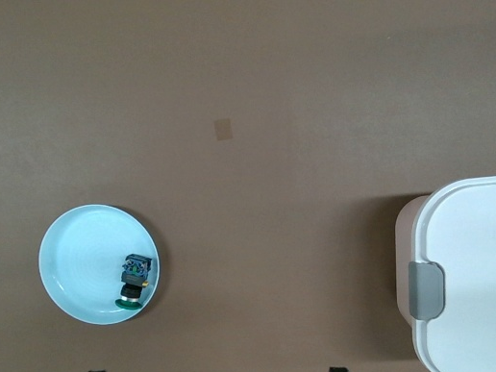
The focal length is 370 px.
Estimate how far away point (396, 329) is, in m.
0.571
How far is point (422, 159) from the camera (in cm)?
53.7
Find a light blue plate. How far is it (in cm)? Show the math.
Position in the image: (86, 245)
Opposite edges: (58, 305), (140, 224)
Span in pixels = sqrt((140 - 58)**2 + (305 - 224)**2) = 115 px
Actual span ~ 18.4 cm
Distance = focal length * actual span / span in pixels = 370 * 18.4 / 115 = 59.2 cm
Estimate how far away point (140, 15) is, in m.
0.527
